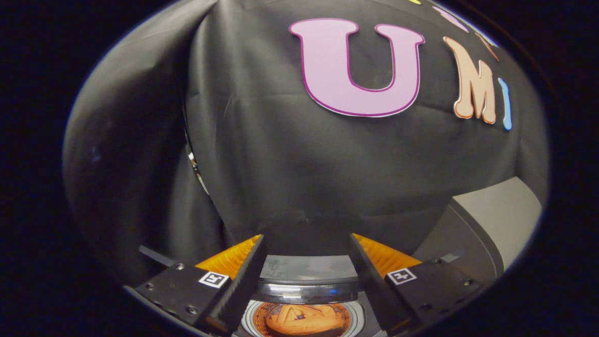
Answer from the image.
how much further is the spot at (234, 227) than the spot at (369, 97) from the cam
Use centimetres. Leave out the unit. 11.4
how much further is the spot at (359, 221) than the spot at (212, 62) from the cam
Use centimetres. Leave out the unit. 14.5
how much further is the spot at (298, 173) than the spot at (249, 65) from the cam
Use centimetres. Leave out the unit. 9.3
